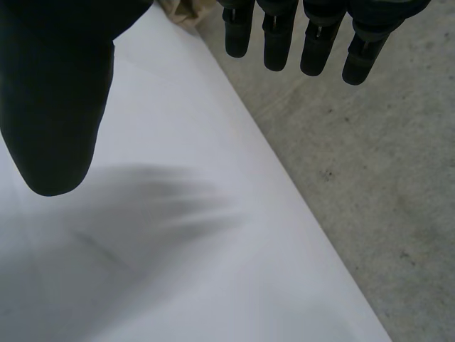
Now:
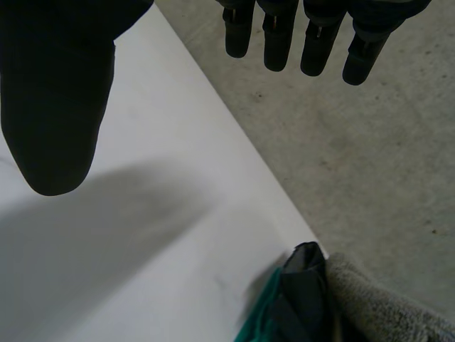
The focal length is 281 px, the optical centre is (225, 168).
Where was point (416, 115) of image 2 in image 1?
out of view
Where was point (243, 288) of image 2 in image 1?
out of view
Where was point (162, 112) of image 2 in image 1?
[237, 189]
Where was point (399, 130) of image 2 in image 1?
out of view
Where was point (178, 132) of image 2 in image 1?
[252, 211]
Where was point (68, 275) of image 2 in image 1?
out of view
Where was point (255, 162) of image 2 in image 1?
[324, 245]
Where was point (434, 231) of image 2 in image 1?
out of view
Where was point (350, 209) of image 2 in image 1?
[444, 319]
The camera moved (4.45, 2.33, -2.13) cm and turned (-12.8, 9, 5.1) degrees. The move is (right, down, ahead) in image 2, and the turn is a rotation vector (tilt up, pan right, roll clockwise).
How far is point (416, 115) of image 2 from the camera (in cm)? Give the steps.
Same point in image 1: out of view, so can't triangulate
Depth: about 52.4 cm
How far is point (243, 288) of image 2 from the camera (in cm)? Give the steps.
Same point in image 1: out of view, so can't triangulate
Depth: about 31.6 cm
